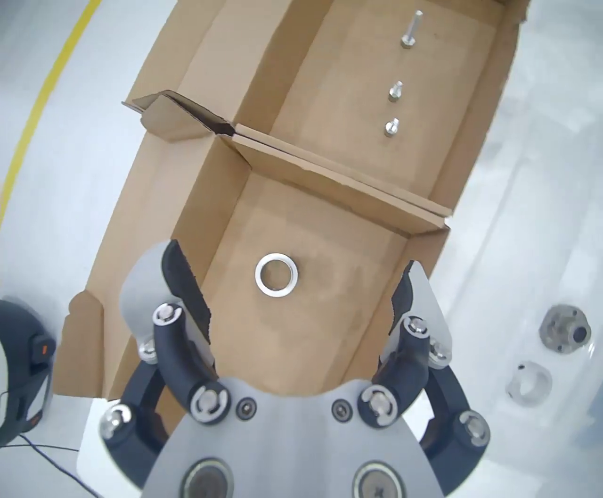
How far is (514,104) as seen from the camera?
23.7 cm

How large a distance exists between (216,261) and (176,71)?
0.31 metres

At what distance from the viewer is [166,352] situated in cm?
6.8

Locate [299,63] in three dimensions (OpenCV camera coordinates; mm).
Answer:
(7, -227, 262)

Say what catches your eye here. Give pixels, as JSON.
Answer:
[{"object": "metal ring", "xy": [277, 281]}]

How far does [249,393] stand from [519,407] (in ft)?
1.18

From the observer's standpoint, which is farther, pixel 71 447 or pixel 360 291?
pixel 71 447

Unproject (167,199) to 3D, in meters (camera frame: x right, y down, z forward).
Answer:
(-0.138, -0.058, 0.244)

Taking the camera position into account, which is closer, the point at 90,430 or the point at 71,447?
the point at 90,430

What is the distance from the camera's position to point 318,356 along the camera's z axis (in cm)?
26.2

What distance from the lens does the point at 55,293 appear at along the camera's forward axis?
1117 mm

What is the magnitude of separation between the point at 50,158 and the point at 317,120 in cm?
161.5

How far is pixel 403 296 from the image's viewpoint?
10.0cm

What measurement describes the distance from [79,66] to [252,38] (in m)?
1.62

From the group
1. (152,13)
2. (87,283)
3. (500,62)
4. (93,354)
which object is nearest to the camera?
(500,62)

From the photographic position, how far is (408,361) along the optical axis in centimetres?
7.1

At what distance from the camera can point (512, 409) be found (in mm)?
238

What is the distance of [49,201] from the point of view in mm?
1109
